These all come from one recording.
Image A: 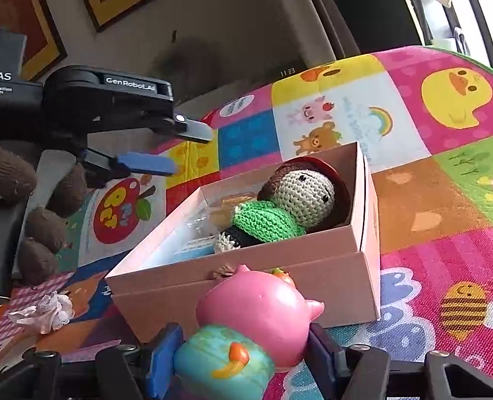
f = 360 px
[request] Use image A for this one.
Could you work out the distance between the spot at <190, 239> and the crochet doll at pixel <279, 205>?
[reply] 4.8 inches
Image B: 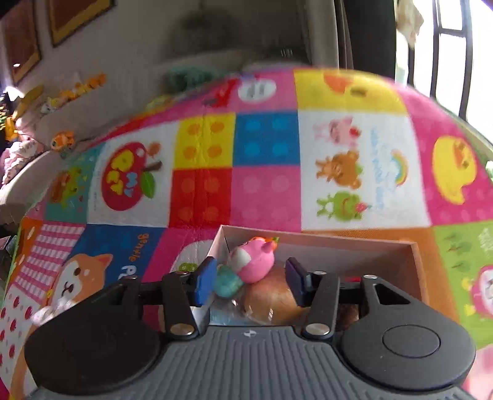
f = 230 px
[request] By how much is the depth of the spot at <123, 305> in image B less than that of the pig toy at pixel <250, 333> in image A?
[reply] 1.7 inches
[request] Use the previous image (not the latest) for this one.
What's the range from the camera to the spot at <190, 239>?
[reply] 14.8 inches
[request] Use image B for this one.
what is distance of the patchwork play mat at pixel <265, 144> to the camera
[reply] 13.1 inches
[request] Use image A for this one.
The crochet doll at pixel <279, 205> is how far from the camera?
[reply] 11.7 inches
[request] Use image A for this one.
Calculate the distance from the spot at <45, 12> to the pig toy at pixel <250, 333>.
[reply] 77.7 inches
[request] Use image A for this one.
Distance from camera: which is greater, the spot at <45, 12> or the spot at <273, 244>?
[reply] The spot at <45, 12>
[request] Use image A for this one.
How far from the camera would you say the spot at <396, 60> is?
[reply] 21.2 inches
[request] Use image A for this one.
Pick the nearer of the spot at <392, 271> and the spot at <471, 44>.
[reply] The spot at <392, 271>
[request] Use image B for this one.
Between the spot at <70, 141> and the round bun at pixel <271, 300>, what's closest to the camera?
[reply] The round bun at pixel <271, 300>
